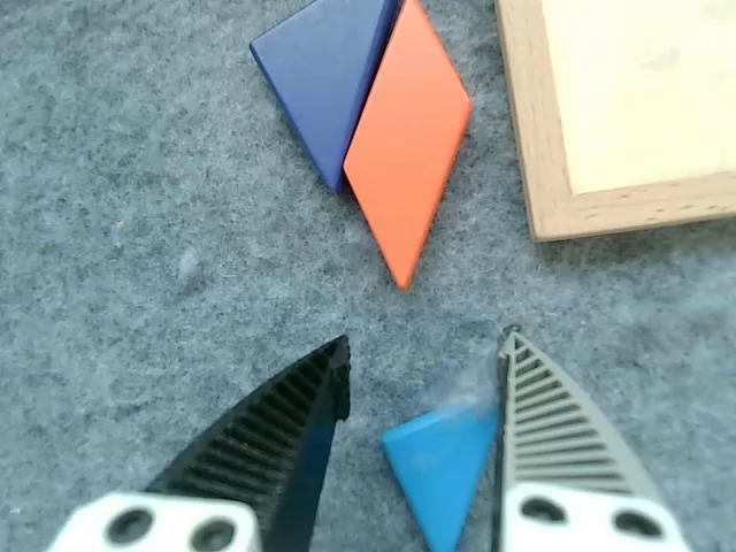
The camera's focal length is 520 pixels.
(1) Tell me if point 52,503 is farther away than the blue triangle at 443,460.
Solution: yes
